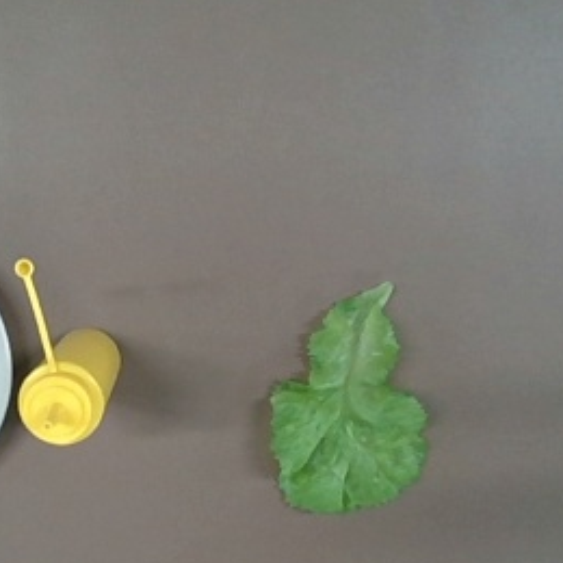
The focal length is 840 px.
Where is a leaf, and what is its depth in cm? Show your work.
Pixel: (347, 429)
Opposite edges: (320, 330), (368, 506)
Size in the image = √((368 − 320)² + (506 − 330)²) = 182 px
Physical size ≈ 13.5 cm
Depth = focal length × physical size ÷ size in the image = 840 × 13.5 ÷ 182 = 62.3 cm
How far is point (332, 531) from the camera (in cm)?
63.2
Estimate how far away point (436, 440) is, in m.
0.62
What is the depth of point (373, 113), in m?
0.57
